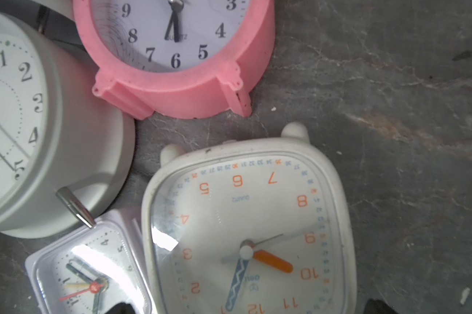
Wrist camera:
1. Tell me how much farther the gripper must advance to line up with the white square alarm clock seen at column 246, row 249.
Ignoring sideways offset, the white square alarm clock seen at column 246, row 249 is ahead of the fingertips along the gripper's pointing direction by 2.3 cm.
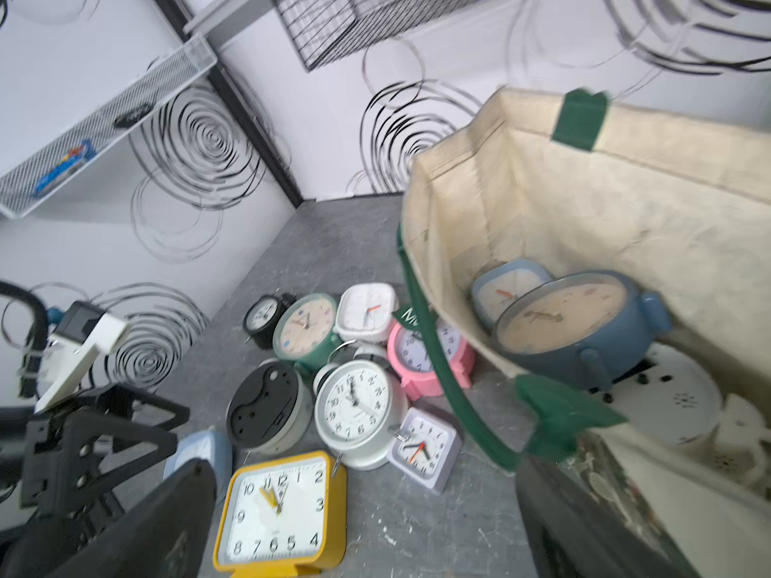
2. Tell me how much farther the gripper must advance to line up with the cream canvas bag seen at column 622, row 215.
Ignoring sideways offset, the cream canvas bag seen at column 622, row 215 is ahead of the fingertips along the gripper's pointing direction by 19.2 cm.
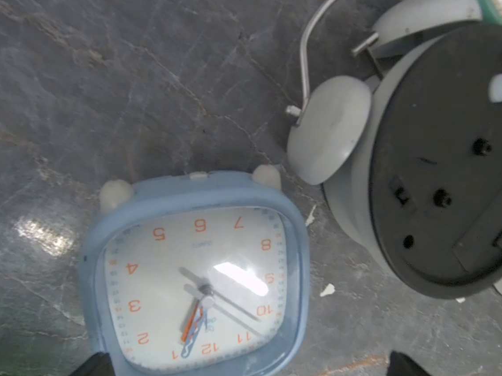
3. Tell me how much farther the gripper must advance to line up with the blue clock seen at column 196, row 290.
Ignoring sideways offset, the blue clock seen at column 196, row 290 is ahead of the fingertips along the gripper's pointing direction by 2.9 cm.
